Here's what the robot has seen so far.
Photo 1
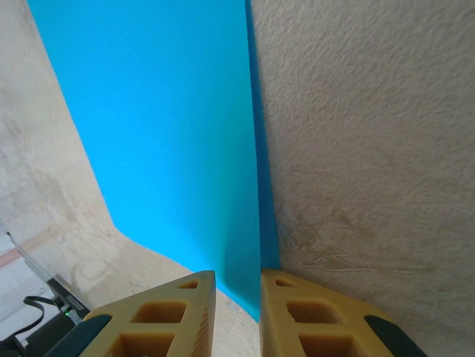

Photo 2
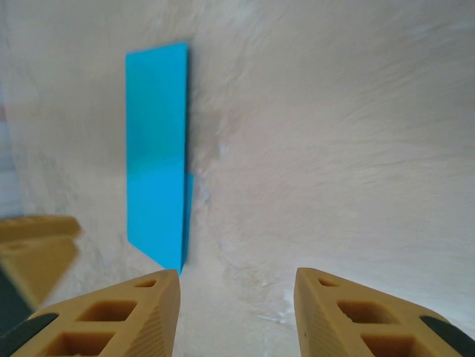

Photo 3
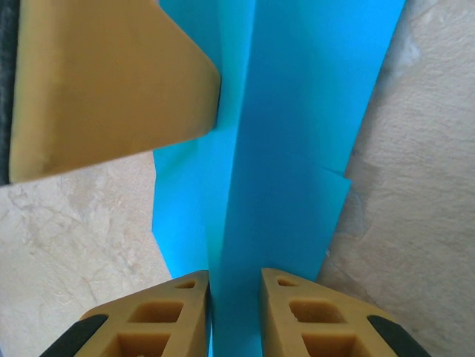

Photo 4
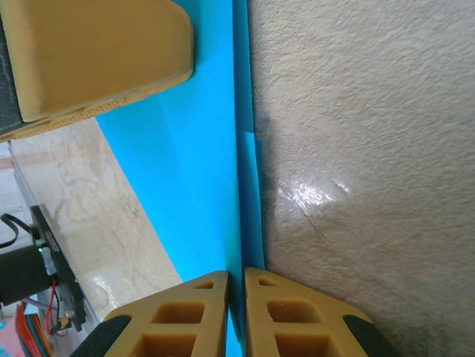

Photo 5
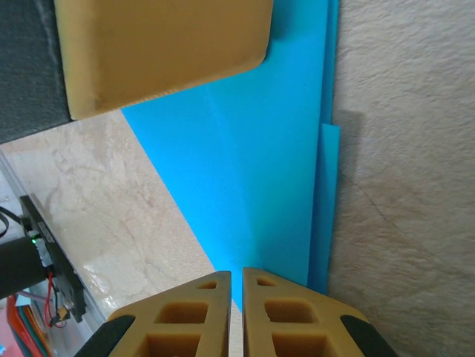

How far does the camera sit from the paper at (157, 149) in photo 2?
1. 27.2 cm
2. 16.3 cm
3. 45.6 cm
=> 1.
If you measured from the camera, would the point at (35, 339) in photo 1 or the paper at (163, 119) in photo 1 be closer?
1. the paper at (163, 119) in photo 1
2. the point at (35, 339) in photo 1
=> 1.
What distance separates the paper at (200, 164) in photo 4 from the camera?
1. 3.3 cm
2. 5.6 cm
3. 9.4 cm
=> 3.
